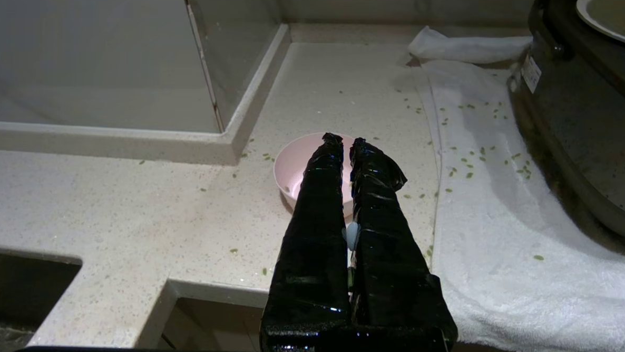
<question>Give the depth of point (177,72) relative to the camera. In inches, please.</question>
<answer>15.9 in.</answer>
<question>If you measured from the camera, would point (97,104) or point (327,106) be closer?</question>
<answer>Point (97,104).</answer>
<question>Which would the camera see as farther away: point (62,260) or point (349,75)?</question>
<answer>Point (349,75).</answer>
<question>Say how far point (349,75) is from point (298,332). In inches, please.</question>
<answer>25.0 in.</answer>
